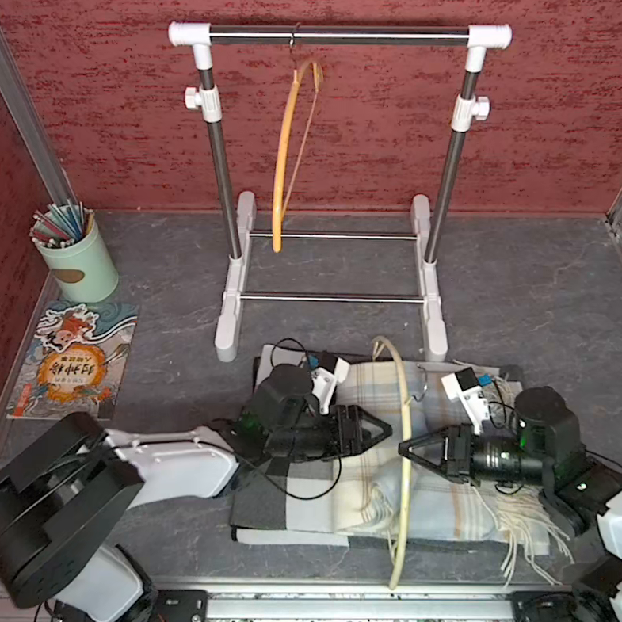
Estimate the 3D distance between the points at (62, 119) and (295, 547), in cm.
86.3
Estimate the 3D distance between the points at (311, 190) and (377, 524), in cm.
68.7
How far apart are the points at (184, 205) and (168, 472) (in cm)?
80.2
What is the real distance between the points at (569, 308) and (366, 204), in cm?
46.2
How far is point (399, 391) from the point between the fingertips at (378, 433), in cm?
7.1
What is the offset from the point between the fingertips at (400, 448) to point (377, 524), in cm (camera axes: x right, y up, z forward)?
-3.1, -10.8, 0.7
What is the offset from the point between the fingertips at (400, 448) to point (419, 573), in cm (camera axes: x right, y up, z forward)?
2.9, -17.9, 1.5
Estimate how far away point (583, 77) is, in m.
1.016
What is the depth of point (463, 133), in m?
0.849
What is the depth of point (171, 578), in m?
0.795
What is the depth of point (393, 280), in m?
1.127
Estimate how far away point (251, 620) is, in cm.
76.8
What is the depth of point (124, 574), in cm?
62.1
